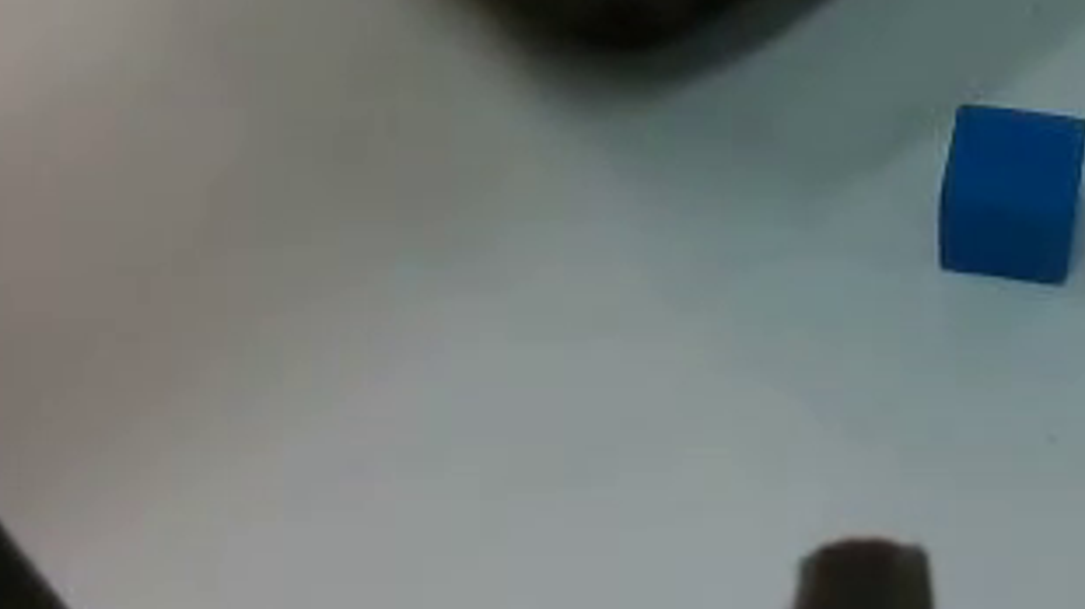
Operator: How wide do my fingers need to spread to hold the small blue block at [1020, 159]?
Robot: Around 2.9 cm across.
